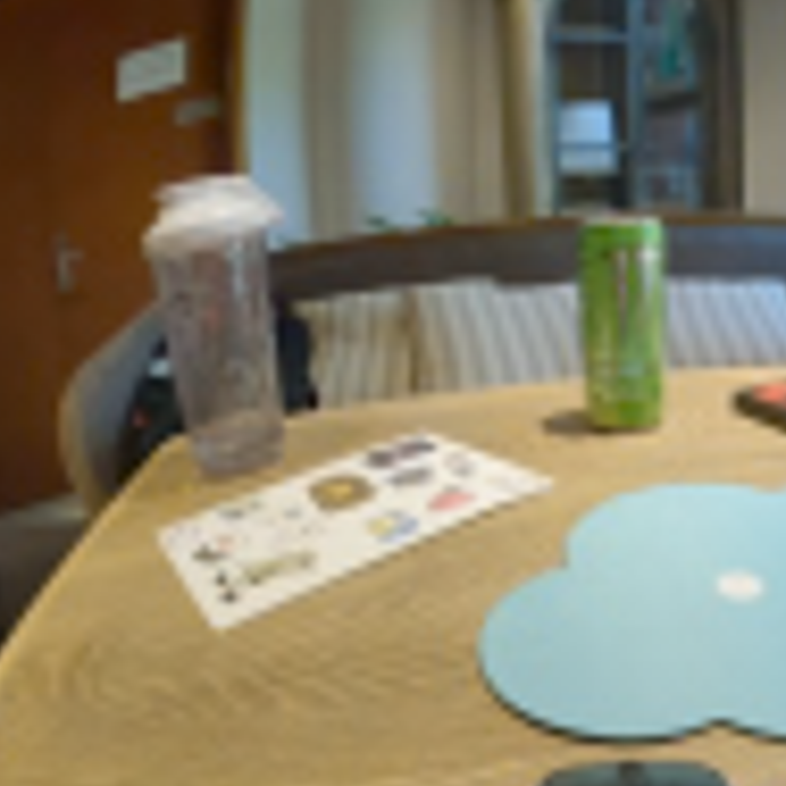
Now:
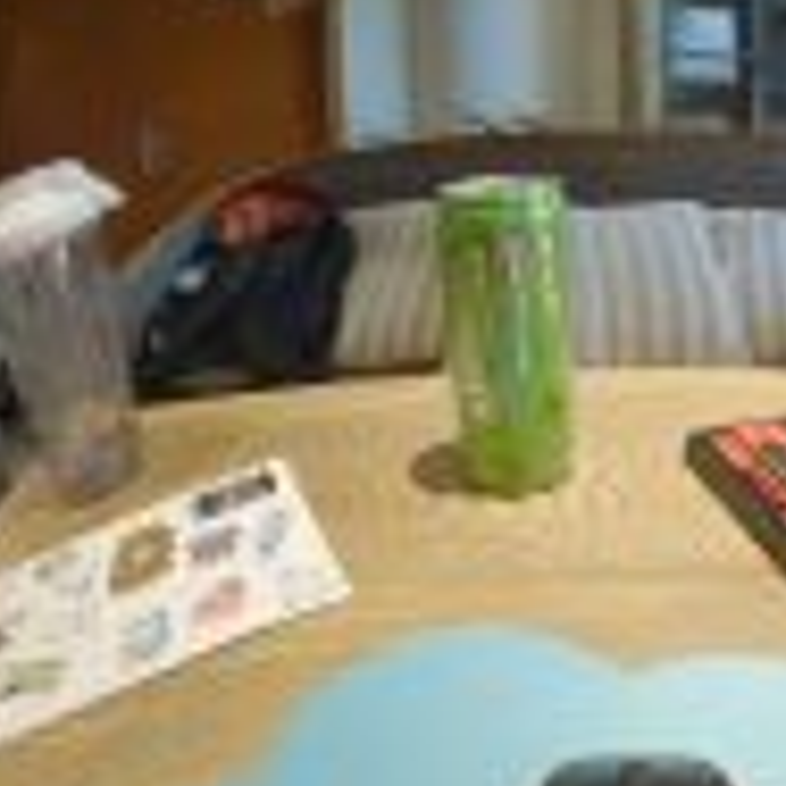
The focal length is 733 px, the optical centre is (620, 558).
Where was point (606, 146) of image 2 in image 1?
[521, 233]
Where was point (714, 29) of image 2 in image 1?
[593, 121]
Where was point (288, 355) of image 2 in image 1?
hidden
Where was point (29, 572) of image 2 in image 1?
[210, 518]
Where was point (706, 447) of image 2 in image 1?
[748, 398]
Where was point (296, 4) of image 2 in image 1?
[204, 112]
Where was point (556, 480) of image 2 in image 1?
[656, 424]
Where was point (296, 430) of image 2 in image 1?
[421, 418]
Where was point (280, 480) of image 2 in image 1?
[435, 442]
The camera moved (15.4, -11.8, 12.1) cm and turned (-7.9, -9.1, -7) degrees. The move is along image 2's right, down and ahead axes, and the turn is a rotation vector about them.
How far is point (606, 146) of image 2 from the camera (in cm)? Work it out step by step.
Match in image 1: (521, 233)
Lens distortion: too large to triangulate
Depth ≈ 124.6 cm
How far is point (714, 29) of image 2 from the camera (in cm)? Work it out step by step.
Match in image 1: (593, 121)
Lens distortion: too large to triangulate
Depth ≈ 190.6 cm
